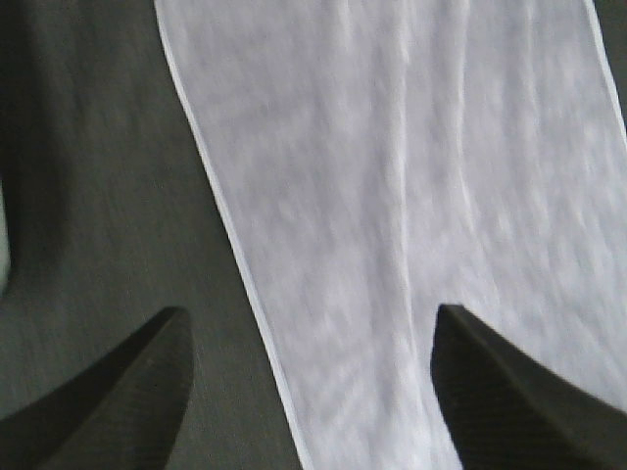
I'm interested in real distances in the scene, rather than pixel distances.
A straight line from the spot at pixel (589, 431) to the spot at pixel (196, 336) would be 269 mm long.
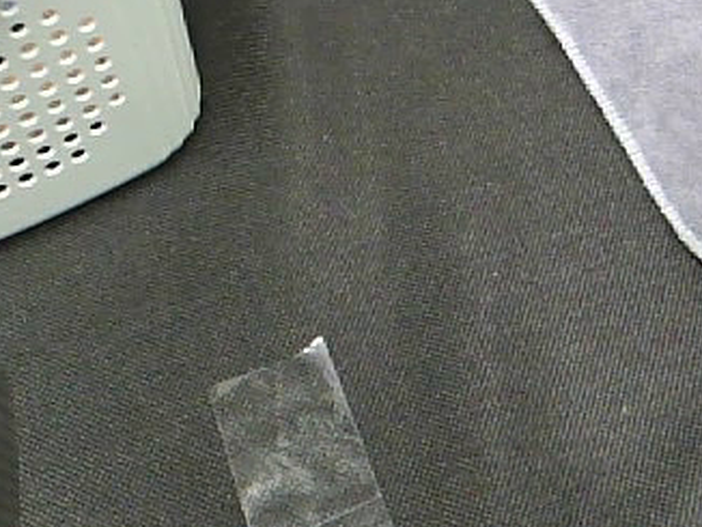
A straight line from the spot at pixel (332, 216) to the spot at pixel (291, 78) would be 75 mm long.
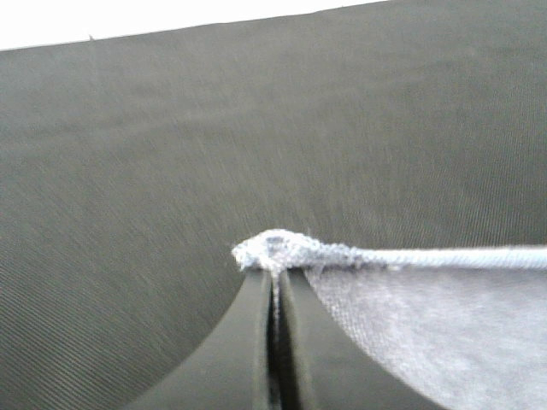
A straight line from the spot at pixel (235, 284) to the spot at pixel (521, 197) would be 207 mm long.
